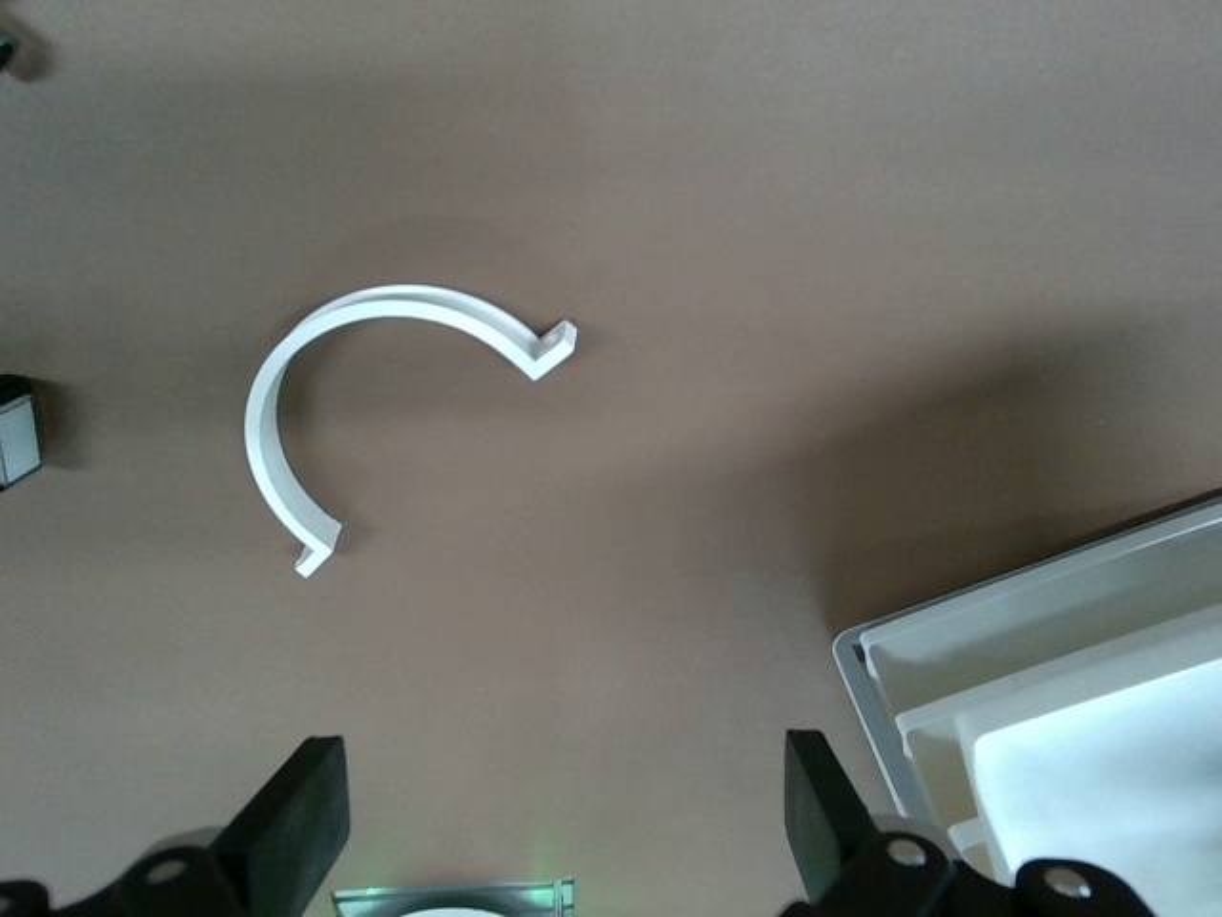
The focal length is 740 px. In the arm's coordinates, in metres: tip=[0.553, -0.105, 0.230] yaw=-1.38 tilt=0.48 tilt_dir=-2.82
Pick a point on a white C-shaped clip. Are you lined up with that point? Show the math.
White C-shaped clip: at (537, 354)
Going straight down, the gripper lands at: (560, 359)
Offset right in the picture ≈ -0.011 m
Offset up in the picture ≈ 0.001 m
Picture right, in the arm's axes = (cos(yaw), sin(yaw)) = (cos(-1.38), sin(-1.38)) = (0.190, -0.982)
Picture up, in the arm's axes = (-sin(yaw), cos(yaw)) = (0.982, 0.190)
Move = offset right * picture right + offset up * picture up = -0.011 * (0.190, -0.982) + 0.001 * (0.982, 0.190) = (-0.001, 0.011) m
Target = tip + move = (0.553, -0.105) + (-0.001, 0.011) = (0.552, -0.094) m
Distance to move = sqrt((-0.001)^2 + 0.011^2) = 0.011 m
Lined up (within 0.02 m)? 0.011 < 0.02, so yes
